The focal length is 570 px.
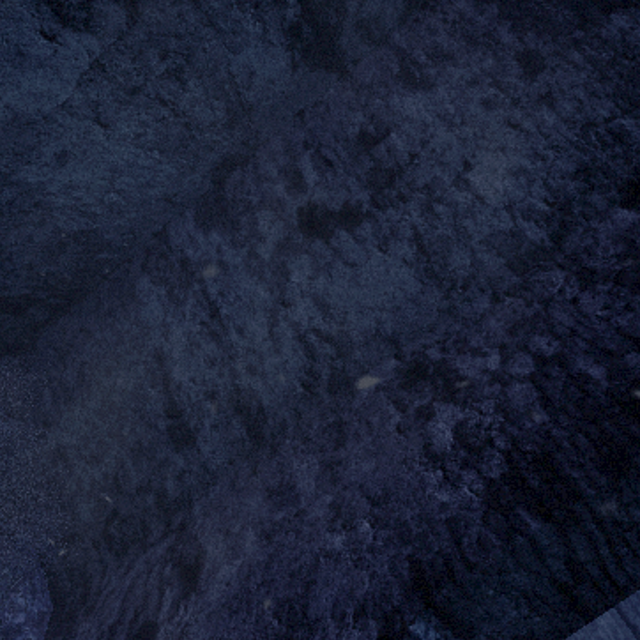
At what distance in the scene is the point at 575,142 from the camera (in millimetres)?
3287

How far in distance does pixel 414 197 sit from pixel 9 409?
3274 mm

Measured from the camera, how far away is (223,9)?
10.7 feet

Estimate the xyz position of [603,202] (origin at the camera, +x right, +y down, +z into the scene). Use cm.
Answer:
(157, -64, 312)

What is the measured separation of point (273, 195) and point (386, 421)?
1.90 meters

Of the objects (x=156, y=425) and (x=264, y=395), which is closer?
(x=264, y=395)

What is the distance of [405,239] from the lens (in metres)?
3.52

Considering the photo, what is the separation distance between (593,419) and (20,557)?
11.4 ft

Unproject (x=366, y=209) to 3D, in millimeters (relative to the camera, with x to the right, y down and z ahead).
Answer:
(310, -704, 3689)

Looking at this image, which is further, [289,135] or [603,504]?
[289,135]

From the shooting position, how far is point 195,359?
12.6ft

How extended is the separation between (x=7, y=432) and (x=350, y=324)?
250 centimetres

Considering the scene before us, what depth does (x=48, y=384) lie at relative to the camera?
14.1ft

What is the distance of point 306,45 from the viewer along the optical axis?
3.73 meters

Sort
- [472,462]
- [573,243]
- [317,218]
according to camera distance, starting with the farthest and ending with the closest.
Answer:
[317,218], [573,243], [472,462]

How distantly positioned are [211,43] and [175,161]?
2.67 ft

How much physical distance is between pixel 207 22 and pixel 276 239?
1.32 metres

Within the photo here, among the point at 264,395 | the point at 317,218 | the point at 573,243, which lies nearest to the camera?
the point at 573,243

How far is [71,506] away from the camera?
389cm

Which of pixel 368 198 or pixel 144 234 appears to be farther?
pixel 144 234

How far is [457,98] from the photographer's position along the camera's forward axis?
3.68 metres

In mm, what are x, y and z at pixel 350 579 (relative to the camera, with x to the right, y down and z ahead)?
(133, 1085, 2305)

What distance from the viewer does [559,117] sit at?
3.37 m
